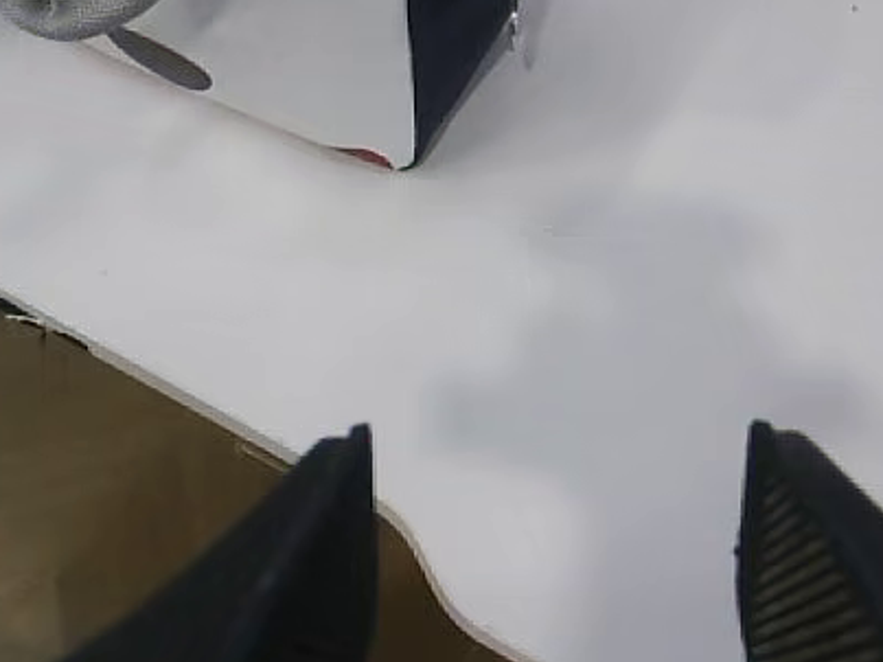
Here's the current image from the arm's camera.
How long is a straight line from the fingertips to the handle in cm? My estimate: 33.1 cm.
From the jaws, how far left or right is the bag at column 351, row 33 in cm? Should be 7.9 cm left.
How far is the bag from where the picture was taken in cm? Approximately 44.9 cm.
